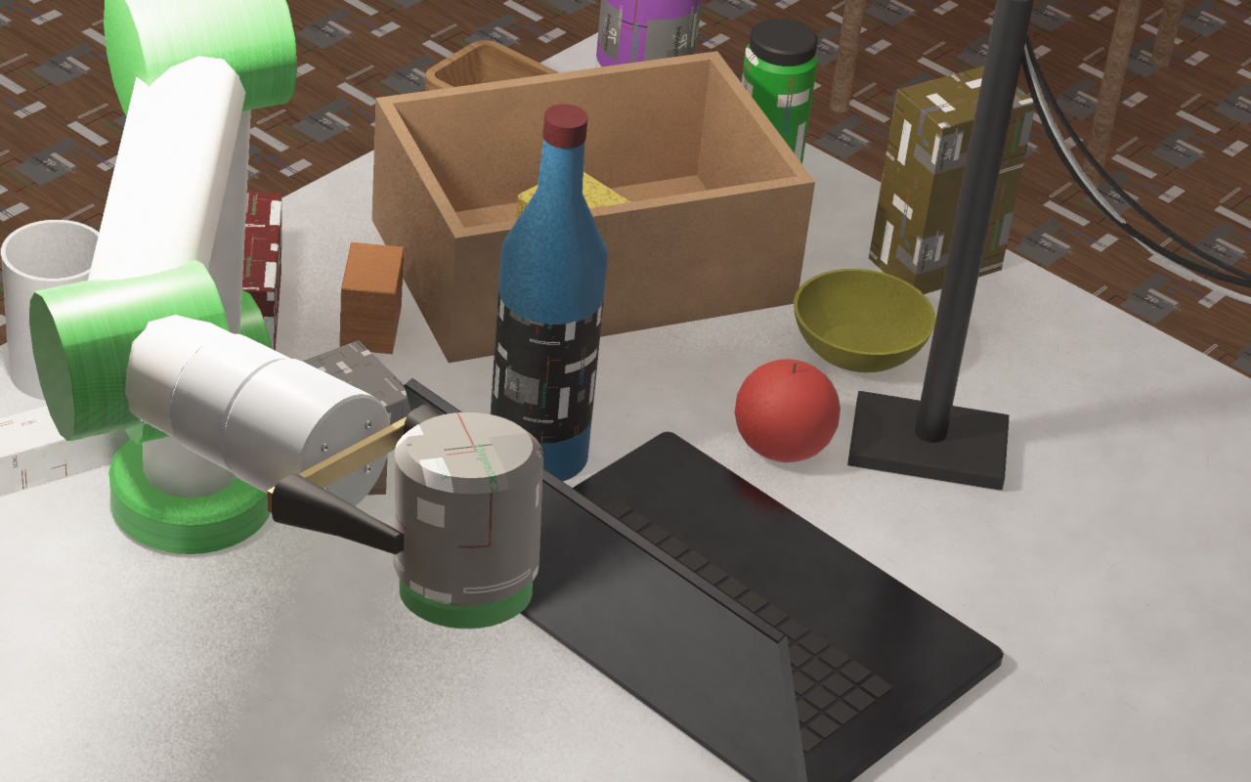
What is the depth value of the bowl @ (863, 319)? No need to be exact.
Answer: It's 225 cm away.
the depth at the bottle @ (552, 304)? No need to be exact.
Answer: Around 197 cm.
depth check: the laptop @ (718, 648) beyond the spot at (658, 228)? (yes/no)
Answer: No
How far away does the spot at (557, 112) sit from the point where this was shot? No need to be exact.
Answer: It's 192 cm away.
